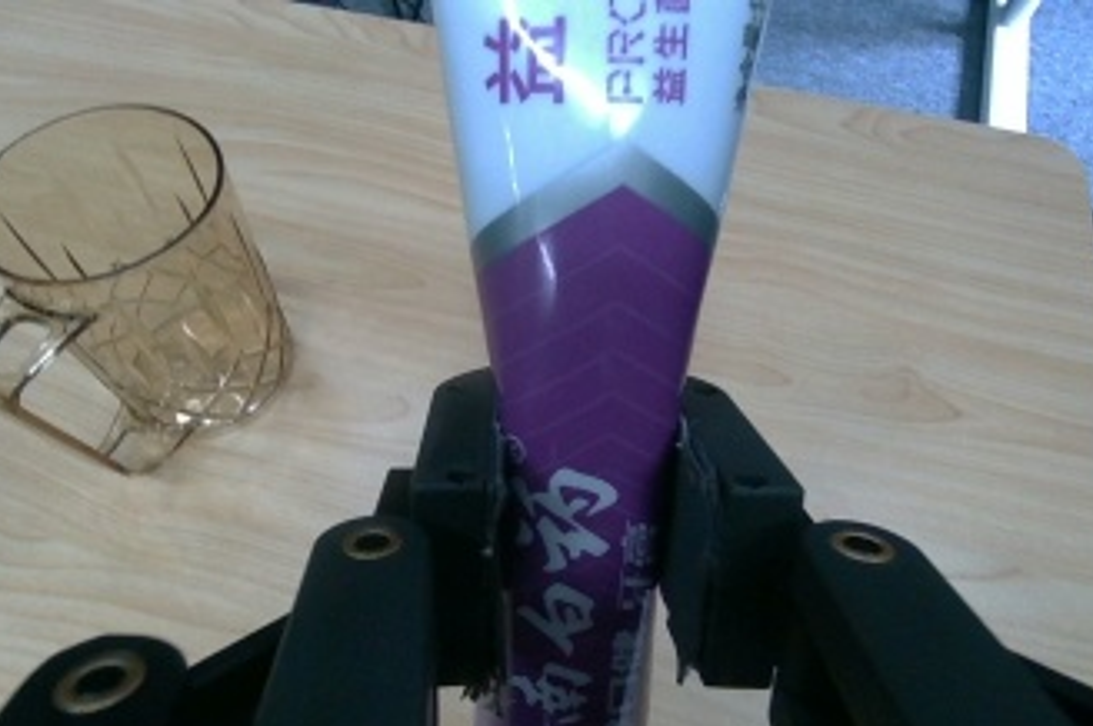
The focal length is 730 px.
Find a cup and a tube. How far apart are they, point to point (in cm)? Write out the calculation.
Cup: pixel (104, 214), depth ≈ 26.8 cm
Tube: pixel (598, 84), depth ≈ 7.0 cm
Gap in the image plane ≈ 16.2 cm
Depth gap = 26.8 − 7.0 = 19.8 cm
Straight-line distance = √(gap in the image plane² + depth gap²) = √(16.2² + 19.8²) = 25.6 cm
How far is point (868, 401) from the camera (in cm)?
29.3
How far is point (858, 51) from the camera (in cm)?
137.2
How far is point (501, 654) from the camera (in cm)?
8.4
